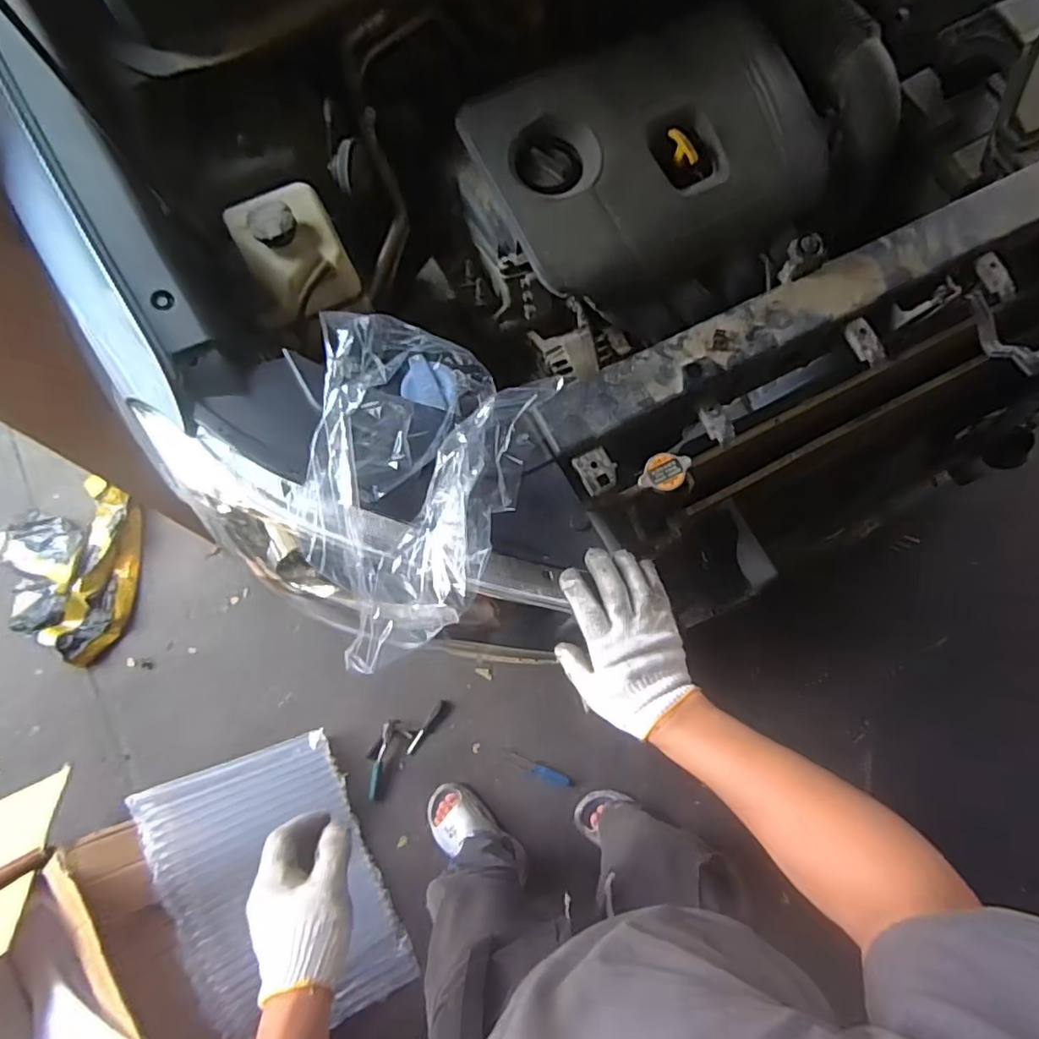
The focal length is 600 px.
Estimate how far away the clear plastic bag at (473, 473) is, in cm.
56.1
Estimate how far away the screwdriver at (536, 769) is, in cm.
148.2
